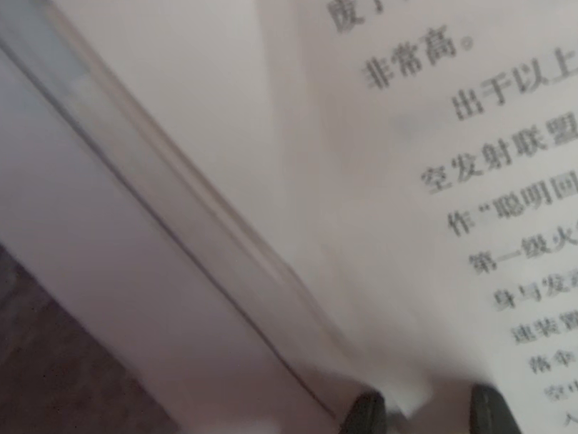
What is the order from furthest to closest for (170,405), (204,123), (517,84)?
(170,405) > (204,123) > (517,84)

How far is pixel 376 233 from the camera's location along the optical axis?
0.269 feet

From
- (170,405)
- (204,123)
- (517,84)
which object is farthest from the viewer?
(170,405)

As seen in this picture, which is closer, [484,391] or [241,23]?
[241,23]

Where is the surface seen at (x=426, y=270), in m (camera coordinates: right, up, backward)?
(0.024, -0.009, -0.083)

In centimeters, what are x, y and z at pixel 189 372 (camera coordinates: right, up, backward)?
(-1.5, -2.4, -9.7)

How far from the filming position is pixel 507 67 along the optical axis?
0.055 meters

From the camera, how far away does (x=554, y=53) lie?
5.2 cm

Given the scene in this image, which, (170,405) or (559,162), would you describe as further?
(170,405)

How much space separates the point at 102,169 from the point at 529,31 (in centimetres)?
6.5

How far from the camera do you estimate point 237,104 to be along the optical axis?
75 mm

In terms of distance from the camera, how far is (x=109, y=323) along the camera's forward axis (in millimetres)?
93

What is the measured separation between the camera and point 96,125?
80 millimetres

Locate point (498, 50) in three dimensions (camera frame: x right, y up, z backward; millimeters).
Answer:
(26, 19, -54)

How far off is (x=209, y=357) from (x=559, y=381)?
6.3 cm

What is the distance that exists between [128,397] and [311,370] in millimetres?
31

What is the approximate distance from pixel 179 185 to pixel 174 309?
0.020 meters

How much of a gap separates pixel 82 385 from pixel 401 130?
6.7cm

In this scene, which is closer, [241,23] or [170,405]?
[241,23]

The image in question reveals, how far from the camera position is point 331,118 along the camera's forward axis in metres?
0.072

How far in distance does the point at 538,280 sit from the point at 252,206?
0.049m

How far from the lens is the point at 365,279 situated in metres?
0.088

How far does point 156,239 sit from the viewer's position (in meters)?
0.088
